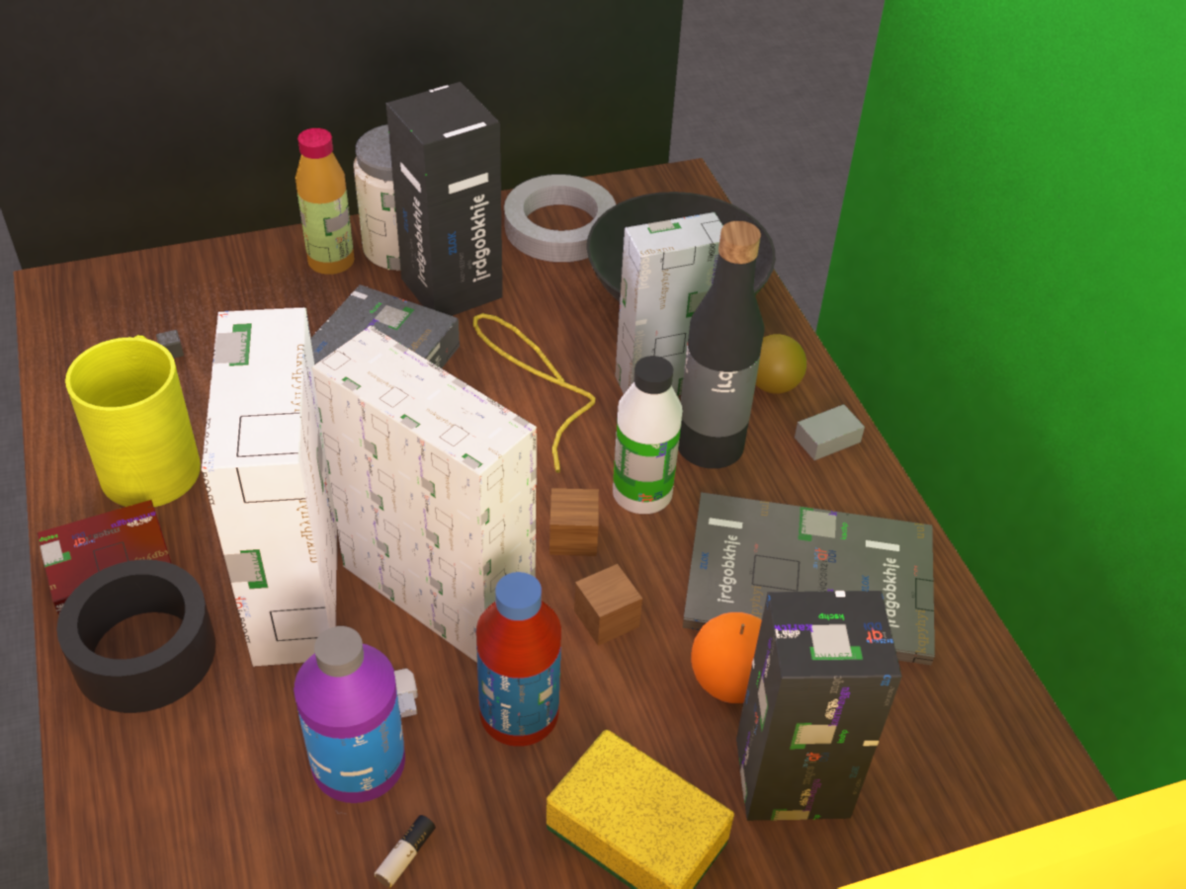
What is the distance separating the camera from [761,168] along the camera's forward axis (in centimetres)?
306.2

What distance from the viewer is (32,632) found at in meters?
2.130

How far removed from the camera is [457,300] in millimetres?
1277

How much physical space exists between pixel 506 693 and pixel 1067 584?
65.7 centimetres

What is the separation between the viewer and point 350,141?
146.2 centimetres

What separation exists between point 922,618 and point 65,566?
0.661 m

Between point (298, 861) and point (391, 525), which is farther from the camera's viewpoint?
point (391, 525)

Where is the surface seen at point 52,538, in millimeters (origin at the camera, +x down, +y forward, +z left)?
(74, 1053, 421)

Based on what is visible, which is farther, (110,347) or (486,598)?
(110,347)

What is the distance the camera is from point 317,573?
939 millimetres

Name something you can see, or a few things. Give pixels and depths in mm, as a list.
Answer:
- cube (171, 343): 1221 mm
- bottle (722, 356): 1068 mm

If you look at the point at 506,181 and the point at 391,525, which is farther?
the point at 506,181

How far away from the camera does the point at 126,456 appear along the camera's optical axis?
1066 mm

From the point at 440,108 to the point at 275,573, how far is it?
1.508ft

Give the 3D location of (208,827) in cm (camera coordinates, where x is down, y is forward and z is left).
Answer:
(26.1, 92.0, 26.2)

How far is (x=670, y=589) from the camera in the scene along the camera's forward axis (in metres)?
1.074

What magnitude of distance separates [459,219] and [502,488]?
1.313 feet

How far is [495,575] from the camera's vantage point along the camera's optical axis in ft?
3.106
